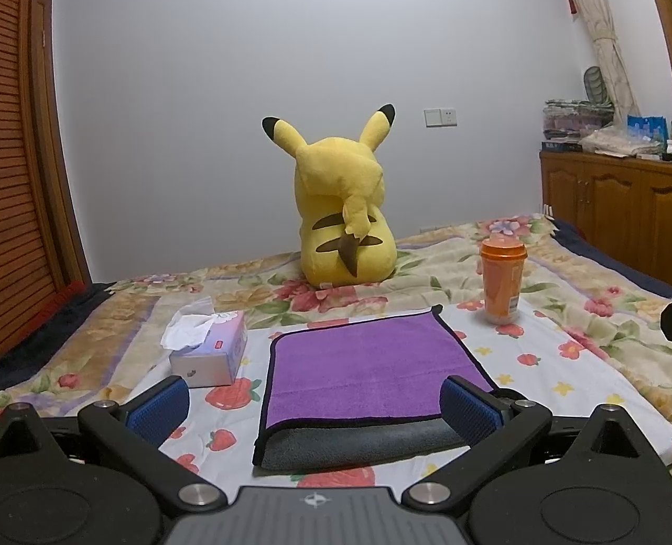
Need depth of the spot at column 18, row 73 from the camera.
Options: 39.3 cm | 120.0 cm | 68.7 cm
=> 68.7 cm
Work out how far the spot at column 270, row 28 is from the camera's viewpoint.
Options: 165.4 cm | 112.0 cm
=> 165.4 cm
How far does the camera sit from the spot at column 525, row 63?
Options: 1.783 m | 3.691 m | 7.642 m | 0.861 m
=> 1.783 m
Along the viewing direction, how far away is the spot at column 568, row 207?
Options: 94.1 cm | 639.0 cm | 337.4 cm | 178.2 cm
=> 178.2 cm
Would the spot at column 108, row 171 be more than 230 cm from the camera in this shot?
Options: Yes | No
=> No
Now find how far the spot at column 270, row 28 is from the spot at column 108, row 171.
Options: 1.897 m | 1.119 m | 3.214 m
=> 1.119 m
